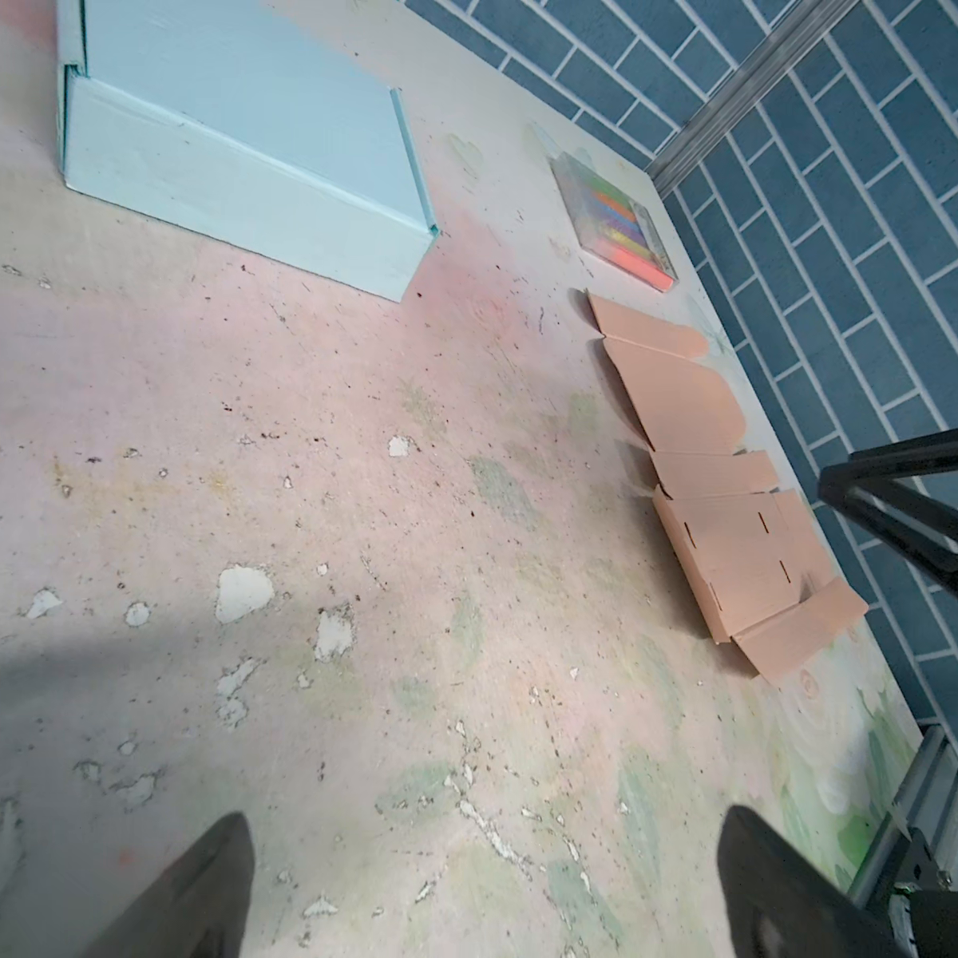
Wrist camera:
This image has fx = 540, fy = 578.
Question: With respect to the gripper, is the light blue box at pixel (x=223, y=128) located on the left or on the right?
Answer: Left, judging by the image.

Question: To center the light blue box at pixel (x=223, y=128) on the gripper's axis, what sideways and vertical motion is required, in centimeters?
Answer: Shift 9.8 centimeters left and 12.3 centimeters up.

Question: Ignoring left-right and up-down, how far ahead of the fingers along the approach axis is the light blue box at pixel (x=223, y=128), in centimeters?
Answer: It's 19.4 centimeters.

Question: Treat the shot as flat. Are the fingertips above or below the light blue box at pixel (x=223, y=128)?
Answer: The fingertips appear below the light blue box at pixel (x=223, y=128) in the shot.

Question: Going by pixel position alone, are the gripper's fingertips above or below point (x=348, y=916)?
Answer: The gripper's fingertips appear above point (x=348, y=916) in the 2D image.

